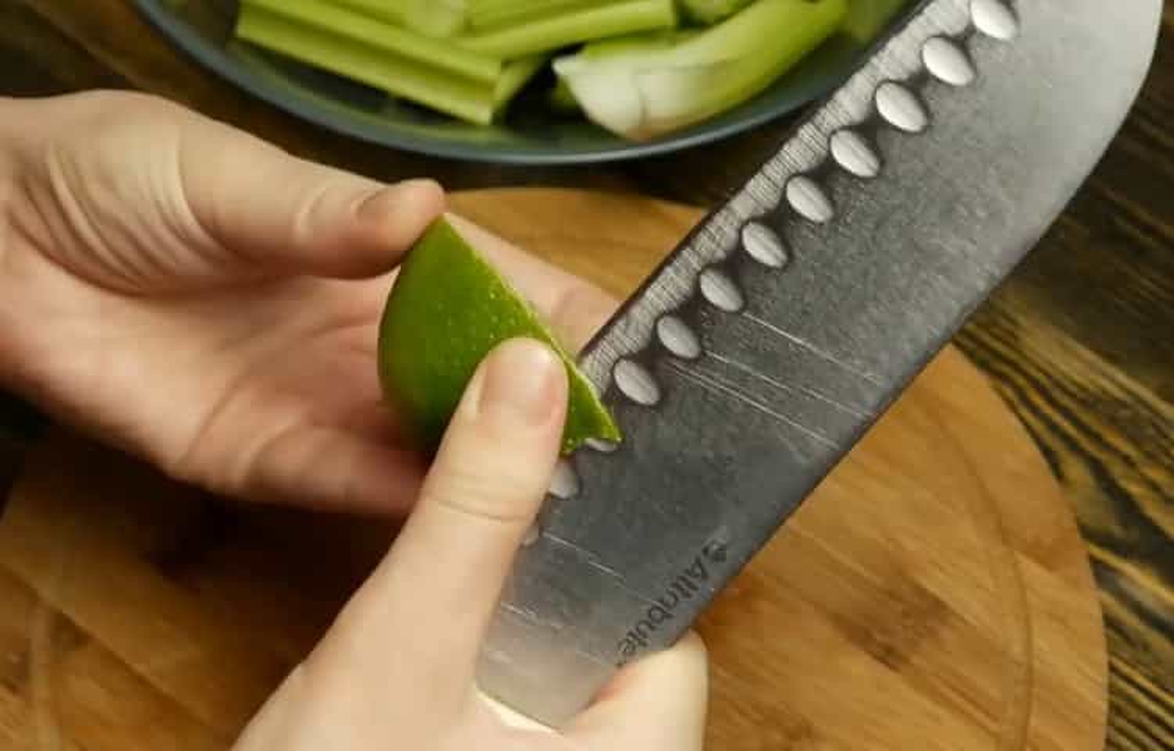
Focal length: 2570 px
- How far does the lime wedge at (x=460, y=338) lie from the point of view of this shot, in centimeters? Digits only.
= 43.4
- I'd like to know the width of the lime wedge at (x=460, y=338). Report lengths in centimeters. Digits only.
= 2.9
